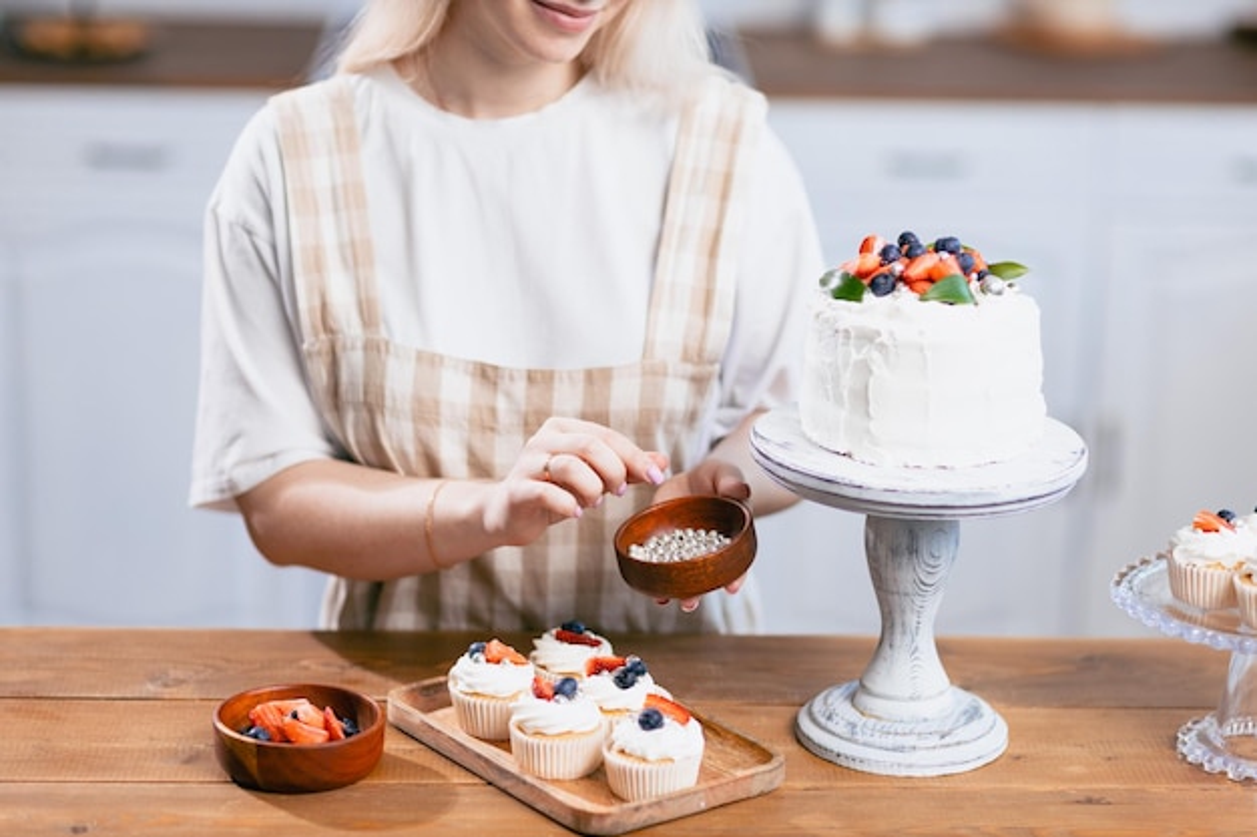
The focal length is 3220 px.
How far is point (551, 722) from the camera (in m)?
2.25
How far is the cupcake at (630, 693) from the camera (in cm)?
230.2
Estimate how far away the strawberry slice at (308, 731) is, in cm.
226.6
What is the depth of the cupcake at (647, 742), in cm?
221.7
